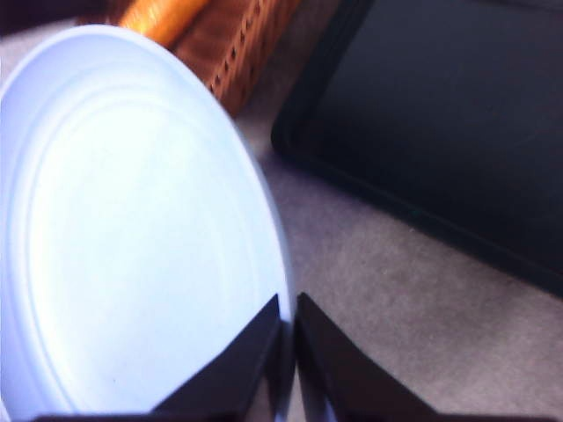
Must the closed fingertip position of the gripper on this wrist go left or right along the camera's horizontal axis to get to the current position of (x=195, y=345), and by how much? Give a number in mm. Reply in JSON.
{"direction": "left", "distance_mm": 39}

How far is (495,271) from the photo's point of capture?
0.734ft

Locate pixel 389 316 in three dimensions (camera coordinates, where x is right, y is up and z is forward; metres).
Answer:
(0.061, -0.065, 0.243)

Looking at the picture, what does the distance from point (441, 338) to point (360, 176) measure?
0.113m

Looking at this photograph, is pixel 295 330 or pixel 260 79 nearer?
pixel 295 330

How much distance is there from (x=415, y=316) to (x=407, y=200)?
7.1 centimetres

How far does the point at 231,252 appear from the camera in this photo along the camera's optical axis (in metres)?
0.151

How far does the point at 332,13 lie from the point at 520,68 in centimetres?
14.7

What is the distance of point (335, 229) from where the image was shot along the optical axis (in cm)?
27.1

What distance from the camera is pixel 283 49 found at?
32.9 centimetres

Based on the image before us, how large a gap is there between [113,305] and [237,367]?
0.135 metres

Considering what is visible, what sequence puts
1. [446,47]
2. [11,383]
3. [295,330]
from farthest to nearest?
1. [446,47]
2. [11,383]
3. [295,330]

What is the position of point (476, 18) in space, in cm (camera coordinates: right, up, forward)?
(12.3, 12.6, 26.0)

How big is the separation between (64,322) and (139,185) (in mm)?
92

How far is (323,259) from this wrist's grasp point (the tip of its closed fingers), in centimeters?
14.9

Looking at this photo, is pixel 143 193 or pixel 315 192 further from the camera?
pixel 315 192

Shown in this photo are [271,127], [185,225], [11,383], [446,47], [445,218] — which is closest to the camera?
[185,225]

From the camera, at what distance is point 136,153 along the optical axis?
0.583 ft

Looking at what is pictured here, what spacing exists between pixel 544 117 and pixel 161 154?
21.2 cm

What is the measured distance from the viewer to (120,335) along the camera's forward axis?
189 millimetres

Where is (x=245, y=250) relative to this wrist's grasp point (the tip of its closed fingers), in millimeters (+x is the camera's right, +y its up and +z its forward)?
(-17, 15, 24)

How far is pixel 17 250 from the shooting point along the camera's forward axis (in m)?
0.220

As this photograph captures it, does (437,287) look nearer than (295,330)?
No

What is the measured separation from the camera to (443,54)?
10.42 inches

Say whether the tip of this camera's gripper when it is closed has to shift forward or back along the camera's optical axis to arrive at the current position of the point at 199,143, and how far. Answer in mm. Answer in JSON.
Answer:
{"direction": "forward", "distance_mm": 33}

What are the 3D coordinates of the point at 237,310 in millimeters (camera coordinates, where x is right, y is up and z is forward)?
(-20, -38, 151)

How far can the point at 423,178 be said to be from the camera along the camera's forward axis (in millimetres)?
252
